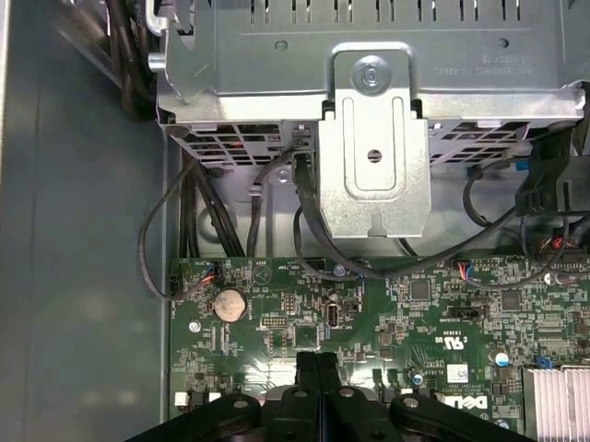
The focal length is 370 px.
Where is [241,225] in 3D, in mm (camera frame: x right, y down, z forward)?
(-36, 0, 258)

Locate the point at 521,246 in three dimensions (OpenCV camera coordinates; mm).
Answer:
(146, 14, 232)

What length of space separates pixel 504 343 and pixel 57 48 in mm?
280

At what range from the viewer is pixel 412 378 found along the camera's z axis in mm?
227

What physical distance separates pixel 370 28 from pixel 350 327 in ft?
0.559

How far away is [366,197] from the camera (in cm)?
15.9

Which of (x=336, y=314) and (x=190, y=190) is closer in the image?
(x=336, y=314)

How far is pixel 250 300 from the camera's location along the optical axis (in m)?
0.238

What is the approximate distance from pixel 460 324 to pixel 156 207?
202 mm

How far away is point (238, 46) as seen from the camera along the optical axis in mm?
165

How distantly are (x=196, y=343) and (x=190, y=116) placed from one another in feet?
0.476

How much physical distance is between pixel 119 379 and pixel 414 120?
18.4 cm

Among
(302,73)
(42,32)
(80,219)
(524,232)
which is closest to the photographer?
(42,32)

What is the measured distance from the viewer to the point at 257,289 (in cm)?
23.8

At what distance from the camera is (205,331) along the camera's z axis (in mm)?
237

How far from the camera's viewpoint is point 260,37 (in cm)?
16.5

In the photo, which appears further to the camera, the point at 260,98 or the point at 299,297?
the point at 299,297

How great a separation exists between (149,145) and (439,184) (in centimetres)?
19.2

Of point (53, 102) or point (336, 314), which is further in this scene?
point (336, 314)

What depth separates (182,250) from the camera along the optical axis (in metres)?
0.251

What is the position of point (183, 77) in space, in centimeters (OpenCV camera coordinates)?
(-3.6, -4.8, 11.9)

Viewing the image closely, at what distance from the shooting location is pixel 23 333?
108mm

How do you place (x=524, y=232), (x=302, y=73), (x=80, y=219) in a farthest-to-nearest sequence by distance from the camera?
(x=524, y=232), (x=302, y=73), (x=80, y=219)
